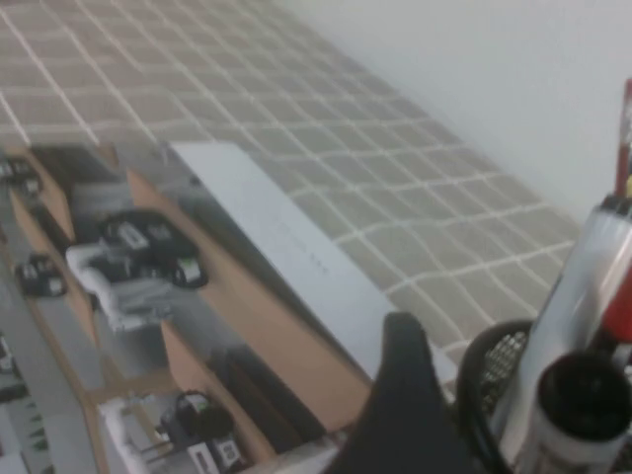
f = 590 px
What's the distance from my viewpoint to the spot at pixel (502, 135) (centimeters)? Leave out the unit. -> 55.8
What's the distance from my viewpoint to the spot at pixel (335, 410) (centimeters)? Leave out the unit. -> 22.5
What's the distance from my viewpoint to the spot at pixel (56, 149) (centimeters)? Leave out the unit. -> 31.2
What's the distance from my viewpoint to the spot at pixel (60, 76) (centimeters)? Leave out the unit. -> 42.2
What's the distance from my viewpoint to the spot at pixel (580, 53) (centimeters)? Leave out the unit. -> 49.4
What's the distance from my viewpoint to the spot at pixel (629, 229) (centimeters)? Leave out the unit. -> 14.6
